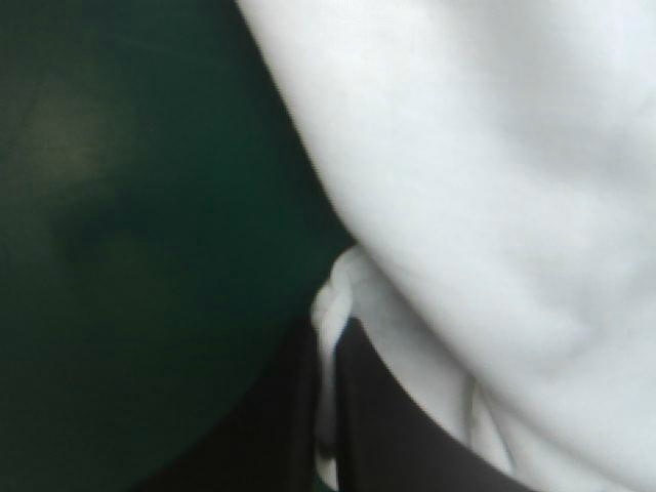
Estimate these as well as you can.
the depth at the spot at pixel (163, 111)? No need to be exact. Don't use digits. ten centimetres
I need to know which of the spot at pixel (250, 38) and the spot at pixel (162, 380) is farther from the camera. the spot at pixel (162, 380)
Do you think the spot at pixel (62, 21) or the spot at pixel (401, 314) is closer to the camera? the spot at pixel (62, 21)
Let me check the distance from the spot at pixel (401, 314) to the spot at pixel (310, 49). No need to be exact. Don't use digits. seven centimetres
How far back from the spot at pixel (310, 49) is the spot at pixel (267, 318) along the optical axis? No need to be exact. Don't use digits. three centimetres
